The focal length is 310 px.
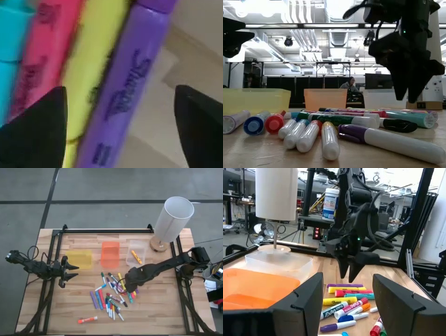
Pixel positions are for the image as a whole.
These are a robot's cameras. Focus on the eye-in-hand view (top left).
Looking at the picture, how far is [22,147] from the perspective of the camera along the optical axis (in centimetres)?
6.5

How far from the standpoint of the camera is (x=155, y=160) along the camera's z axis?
0.161m

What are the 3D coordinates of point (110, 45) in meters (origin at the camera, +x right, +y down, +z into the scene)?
(0.000, -0.016, 0.126)

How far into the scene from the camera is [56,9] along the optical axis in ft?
0.393

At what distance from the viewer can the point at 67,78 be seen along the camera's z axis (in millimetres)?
132

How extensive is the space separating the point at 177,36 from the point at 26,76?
6.9 cm

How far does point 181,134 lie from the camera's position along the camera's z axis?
10.6 cm

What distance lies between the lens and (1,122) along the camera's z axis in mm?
142

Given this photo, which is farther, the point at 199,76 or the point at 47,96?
the point at 199,76

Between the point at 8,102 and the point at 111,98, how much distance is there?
4.7 cm

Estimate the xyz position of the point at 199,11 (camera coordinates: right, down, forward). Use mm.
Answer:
(38, -31, 131)

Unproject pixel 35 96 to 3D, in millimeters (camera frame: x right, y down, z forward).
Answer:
(-34, 5, 135)

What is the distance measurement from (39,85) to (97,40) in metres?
0.033

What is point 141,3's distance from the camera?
0.117m

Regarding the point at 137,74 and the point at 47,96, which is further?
the point at 137,74

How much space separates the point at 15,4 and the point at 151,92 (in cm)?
7.3

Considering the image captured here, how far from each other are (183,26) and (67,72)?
5.5cm

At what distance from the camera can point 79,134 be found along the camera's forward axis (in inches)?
5.62

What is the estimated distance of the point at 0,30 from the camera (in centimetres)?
12.5

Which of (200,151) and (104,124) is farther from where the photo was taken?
(104,124)
